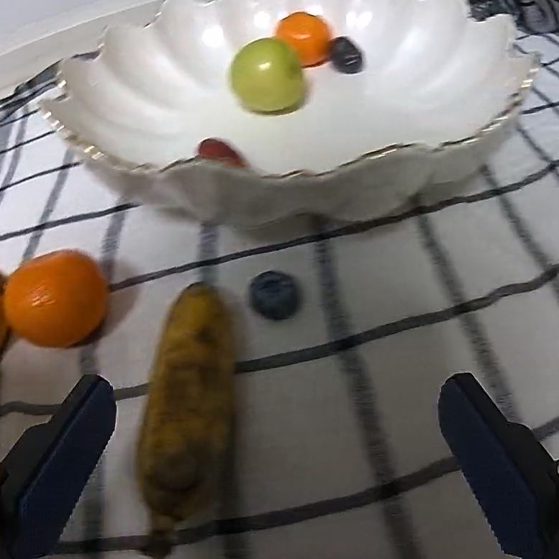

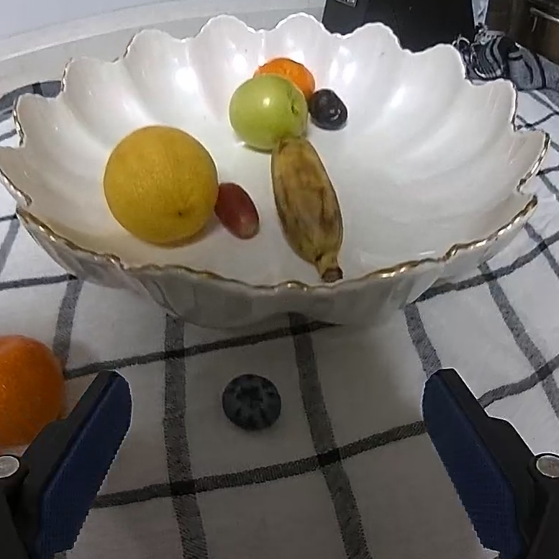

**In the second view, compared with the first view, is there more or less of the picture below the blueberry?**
Less

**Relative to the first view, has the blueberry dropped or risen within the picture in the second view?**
Dropped

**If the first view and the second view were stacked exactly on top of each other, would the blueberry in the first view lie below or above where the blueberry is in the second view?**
Above

